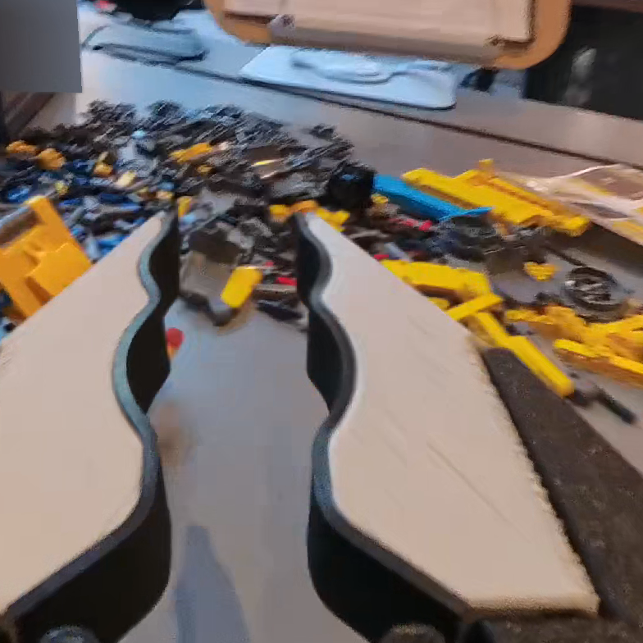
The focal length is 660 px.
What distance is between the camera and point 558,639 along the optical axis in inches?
2.59

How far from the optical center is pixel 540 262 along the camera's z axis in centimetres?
39.9

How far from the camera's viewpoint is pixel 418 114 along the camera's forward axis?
648 millimetres

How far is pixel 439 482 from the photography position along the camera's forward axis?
3.12 inches

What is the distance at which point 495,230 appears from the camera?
41.2 centimetres

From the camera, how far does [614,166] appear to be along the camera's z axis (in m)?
0.588

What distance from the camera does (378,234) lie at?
399 millimetres
